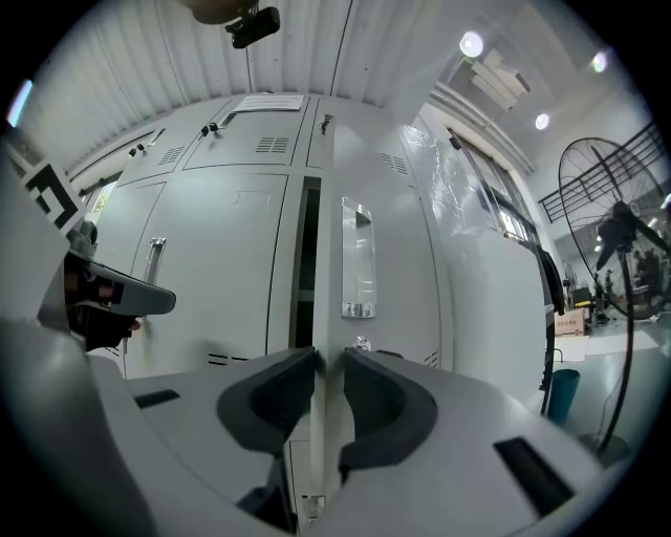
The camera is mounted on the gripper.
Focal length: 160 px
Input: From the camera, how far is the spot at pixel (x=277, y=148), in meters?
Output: Maybe 0.284 meters.
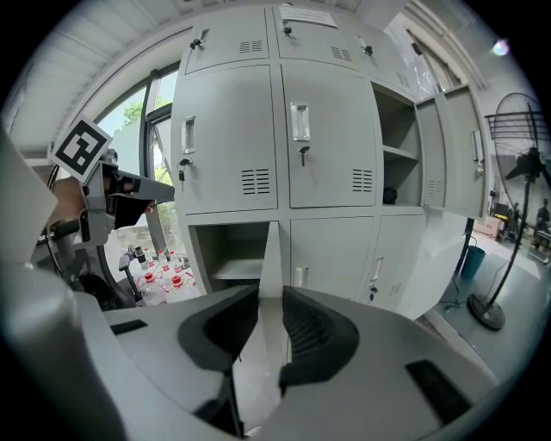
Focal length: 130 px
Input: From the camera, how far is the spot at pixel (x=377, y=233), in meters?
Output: Maybe 0.346 meters.
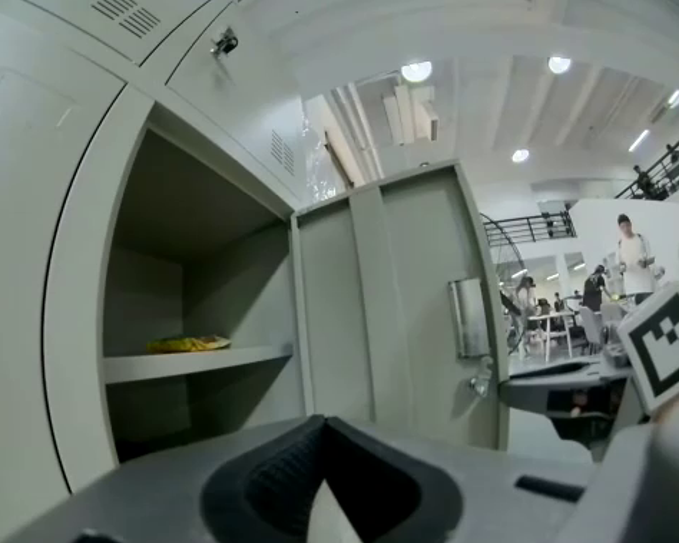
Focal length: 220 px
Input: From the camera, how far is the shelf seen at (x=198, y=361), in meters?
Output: Maybe 0.180 meters.
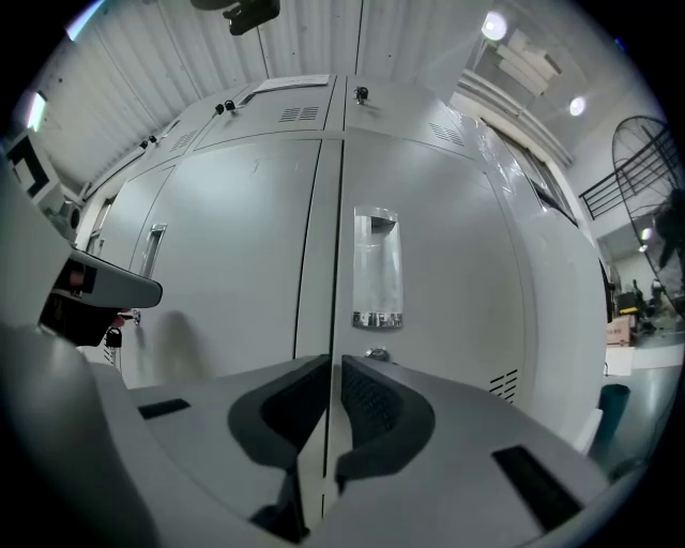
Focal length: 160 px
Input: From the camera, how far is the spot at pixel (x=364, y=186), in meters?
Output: Maybe 0.171 meters.
